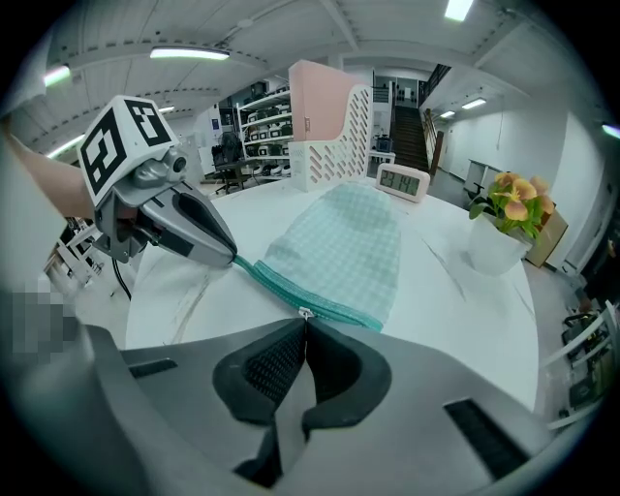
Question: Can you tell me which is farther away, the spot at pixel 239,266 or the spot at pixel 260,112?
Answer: the spot at pixel 260,112

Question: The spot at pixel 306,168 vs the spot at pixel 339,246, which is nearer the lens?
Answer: the spot at pixel 339,246

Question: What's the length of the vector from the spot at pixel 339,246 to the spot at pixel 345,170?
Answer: approximately 34.5 centimeters

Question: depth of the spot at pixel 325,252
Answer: approximately 15.0 centimeters

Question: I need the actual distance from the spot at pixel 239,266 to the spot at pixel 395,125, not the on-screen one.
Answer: approximately 527.3 centimeters

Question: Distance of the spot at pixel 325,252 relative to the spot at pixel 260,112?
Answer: approximately 382.1 centimeters

